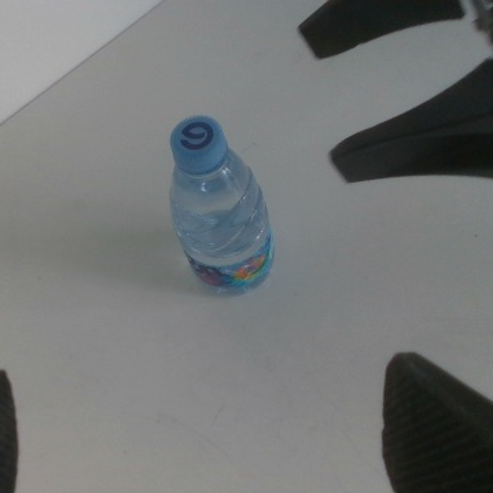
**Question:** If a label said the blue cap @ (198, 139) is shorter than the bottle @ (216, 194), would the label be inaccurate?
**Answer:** no

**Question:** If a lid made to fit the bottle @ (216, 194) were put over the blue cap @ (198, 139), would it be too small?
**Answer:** no

